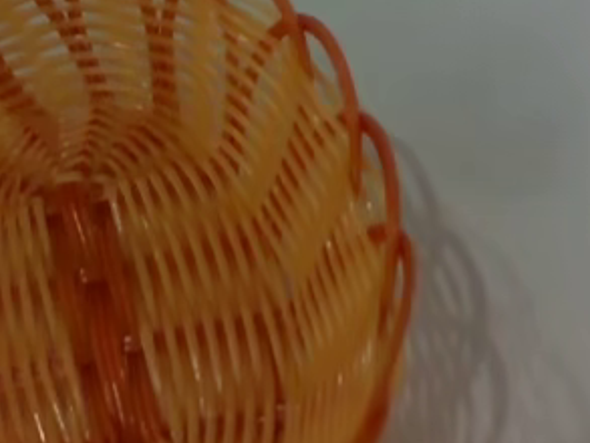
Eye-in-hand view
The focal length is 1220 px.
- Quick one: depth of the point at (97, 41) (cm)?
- 30.3 centimetres.
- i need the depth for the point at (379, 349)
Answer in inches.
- 8.9 inches.
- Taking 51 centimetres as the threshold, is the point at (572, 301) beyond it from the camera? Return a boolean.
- False
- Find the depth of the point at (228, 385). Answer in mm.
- 259 millimetres.
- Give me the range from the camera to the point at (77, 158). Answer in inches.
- 11.5 inches.
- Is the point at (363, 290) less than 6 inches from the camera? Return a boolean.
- False
